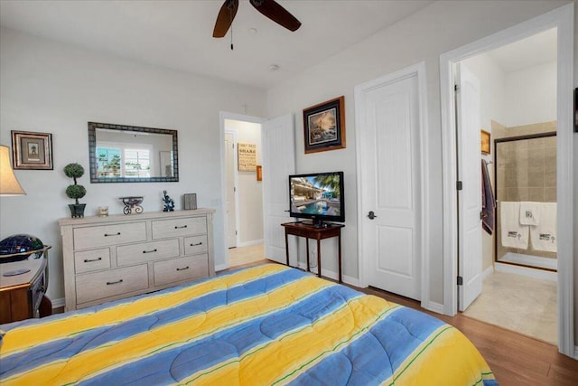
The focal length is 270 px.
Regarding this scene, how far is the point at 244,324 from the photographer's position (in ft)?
3.76

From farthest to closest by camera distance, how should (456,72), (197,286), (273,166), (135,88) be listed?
(273,166) > (135,88) > (456,72) > (197,286)

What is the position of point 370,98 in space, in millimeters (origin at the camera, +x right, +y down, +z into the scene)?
(917, -1053, 2977)

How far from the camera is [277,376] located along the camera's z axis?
2.67ft

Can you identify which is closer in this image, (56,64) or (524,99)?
(56,64)

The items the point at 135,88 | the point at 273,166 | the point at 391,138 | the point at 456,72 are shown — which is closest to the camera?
the point at 456,72

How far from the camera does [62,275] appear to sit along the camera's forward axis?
286cm

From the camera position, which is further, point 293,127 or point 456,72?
point 293,127

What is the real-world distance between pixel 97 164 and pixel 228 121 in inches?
105

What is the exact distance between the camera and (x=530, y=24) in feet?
6.15

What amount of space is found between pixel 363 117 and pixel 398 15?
987mm

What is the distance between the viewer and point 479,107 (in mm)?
2770

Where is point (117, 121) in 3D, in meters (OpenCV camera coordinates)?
(-2.06, -0.86, 3.20)

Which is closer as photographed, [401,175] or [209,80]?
[401,175]

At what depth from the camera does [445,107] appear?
2.33 m

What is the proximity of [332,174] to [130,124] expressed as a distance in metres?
2.55

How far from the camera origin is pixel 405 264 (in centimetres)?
276

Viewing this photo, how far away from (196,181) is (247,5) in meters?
2.28

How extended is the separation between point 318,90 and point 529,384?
3.36 meters

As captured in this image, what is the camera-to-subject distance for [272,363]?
877 millimetres

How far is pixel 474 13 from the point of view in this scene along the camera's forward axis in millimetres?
2135

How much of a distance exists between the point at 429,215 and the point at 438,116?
913 mm

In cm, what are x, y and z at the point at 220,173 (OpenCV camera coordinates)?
(-102, -30, 398)
